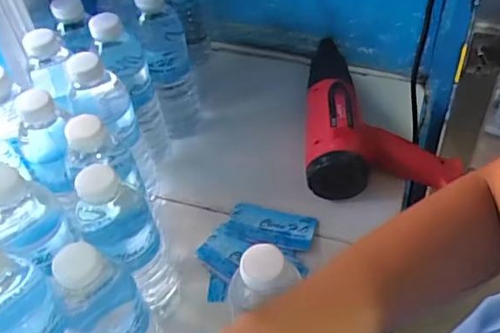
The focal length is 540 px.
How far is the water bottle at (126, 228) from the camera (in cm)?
50.0
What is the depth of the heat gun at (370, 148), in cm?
69.9
